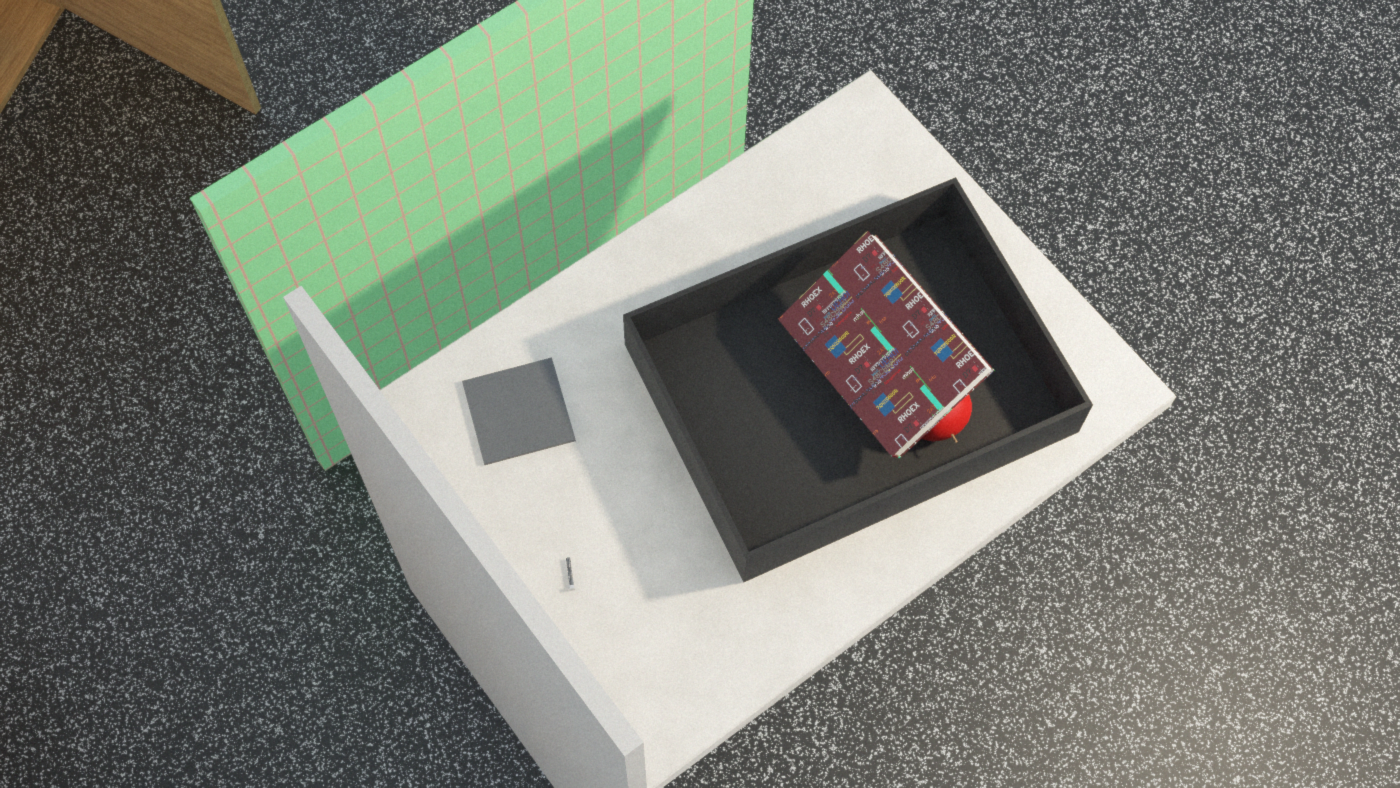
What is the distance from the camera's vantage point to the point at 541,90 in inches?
86.09

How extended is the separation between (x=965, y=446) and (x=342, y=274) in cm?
78.8

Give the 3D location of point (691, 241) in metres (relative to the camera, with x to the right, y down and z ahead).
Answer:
(-0.010, -0.171, 2.061)

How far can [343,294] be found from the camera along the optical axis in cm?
226.2

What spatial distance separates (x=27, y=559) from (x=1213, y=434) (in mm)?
1691

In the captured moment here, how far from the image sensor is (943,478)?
1.894m

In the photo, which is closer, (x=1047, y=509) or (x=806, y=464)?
(x=806, y=464)

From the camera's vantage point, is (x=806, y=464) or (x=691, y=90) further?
(x=691, y=90)

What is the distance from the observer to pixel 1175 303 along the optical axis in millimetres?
2741

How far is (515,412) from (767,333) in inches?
11.36

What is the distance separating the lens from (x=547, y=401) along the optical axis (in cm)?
197.4

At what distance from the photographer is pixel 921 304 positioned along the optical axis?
189.2cm

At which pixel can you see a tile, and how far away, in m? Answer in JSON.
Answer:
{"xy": [518, 411], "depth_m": 1.969}

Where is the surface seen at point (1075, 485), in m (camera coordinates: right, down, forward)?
(0.536, 0.131, 2.622)

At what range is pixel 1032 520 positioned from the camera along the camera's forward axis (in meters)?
2.600

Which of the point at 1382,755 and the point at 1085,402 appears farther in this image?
the point at 1382,755

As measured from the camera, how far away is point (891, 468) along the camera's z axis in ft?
6.398

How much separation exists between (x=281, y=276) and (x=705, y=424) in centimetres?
54.8
